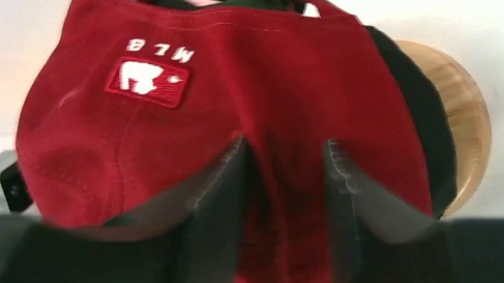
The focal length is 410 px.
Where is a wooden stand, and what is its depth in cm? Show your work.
Pixel: (463, 100)
Edges: (435, 50), (473, 192)
Size in the image = sqrt((473 - 435)^2 + (192 - 50)^2) = 147 px
Actual size ≈ 11.1 cm
Distance = focal length * actual size / size in the image = 410 * 11.1 / 147 = 31.0 cm
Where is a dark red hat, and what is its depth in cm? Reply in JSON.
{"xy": [148, 89], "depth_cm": 14.1}
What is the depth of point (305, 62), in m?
0.143
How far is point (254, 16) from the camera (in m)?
0.145
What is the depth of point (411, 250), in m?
0.043
